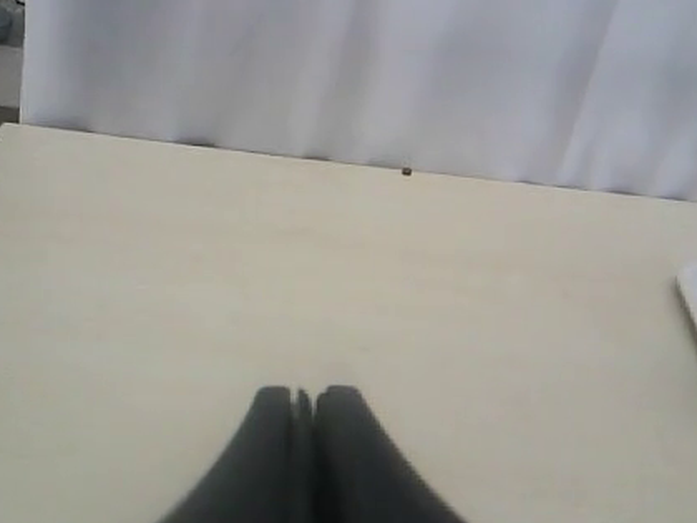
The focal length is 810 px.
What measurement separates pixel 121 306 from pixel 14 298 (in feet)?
0.196

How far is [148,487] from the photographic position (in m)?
0.355

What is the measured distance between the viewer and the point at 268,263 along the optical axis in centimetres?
51.9

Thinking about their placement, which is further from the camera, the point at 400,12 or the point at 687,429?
the point at 400,12

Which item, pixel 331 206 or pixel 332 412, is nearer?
pixel 332 412

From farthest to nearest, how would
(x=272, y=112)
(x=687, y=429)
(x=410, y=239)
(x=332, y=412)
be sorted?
(x=272, y=112) > (x=410, y=239) > (x=687, y=429) > (x=332, y=412)

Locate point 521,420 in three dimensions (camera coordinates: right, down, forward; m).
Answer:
(0.089, 0.082, 0.426)

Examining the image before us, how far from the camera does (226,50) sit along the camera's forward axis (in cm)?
60.4

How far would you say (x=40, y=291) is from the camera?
18.23 inches

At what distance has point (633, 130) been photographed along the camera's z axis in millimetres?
648

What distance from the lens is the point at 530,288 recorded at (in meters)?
0.537

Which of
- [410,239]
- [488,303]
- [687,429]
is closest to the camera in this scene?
[687,429]

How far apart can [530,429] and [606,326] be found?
0.120 meters

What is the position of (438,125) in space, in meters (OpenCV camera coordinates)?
(0.071, -0.106, 0.642)

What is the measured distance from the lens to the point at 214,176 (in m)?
0.610

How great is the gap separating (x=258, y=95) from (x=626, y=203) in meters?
0.305

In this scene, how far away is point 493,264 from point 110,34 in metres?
0.324

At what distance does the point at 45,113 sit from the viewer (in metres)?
0.633

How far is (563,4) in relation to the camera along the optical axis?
1.934 ft

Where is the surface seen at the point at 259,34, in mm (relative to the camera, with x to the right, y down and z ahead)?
(-65, -166, 597)

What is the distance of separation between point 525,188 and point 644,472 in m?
0.304

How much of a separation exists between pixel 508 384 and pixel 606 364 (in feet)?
0.223
